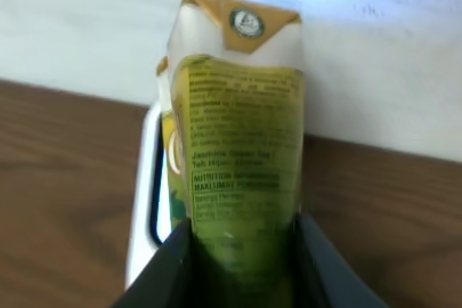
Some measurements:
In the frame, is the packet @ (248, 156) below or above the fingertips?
above
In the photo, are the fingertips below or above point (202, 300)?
above
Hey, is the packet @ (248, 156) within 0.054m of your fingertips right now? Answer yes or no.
yes
